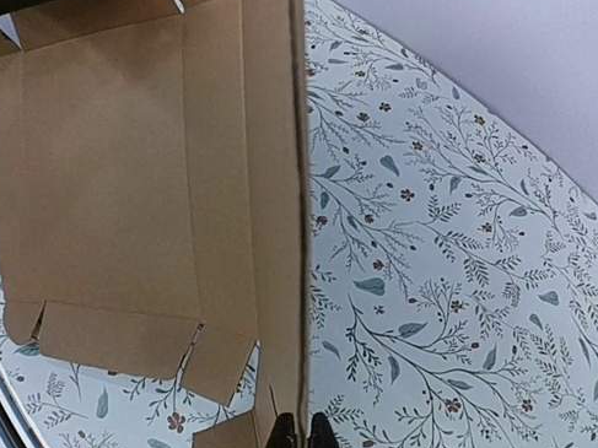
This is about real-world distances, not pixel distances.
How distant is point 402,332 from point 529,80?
1.272 ft

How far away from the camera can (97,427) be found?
1.079 feet

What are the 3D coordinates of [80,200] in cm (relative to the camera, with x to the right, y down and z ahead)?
(-18.1, -1.9, 31.5)

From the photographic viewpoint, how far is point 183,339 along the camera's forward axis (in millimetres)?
326

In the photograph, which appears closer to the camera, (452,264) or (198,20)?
(198,20)

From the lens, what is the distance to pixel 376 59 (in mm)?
601

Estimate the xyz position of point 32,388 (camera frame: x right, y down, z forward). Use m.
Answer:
(-0.263, 0.165, 0.335)

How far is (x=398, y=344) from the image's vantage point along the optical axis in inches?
15.68

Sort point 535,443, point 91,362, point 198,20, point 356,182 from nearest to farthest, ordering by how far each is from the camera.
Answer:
point 198,20 < point 91,362 < point 535,443 < point 356,182

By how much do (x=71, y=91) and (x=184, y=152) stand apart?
0.369 ft

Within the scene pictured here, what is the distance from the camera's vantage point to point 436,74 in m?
0.601

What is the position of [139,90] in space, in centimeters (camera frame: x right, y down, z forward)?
(-12.1, -10.1, 29.2)

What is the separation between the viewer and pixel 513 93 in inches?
20.94

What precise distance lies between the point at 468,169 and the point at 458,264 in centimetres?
13.9

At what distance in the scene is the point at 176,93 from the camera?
0.957 ft

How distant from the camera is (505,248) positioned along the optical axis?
0.462 m

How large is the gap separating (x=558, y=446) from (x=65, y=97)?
58.6cm

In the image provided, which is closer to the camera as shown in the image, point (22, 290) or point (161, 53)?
point (161, 53)

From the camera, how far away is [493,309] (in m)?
0.423

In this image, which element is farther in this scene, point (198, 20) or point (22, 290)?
point (22, 290)

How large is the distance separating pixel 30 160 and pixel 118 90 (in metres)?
0.106

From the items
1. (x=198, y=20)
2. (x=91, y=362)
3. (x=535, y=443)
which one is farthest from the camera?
(x=535, y=443)

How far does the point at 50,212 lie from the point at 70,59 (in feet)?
0.430
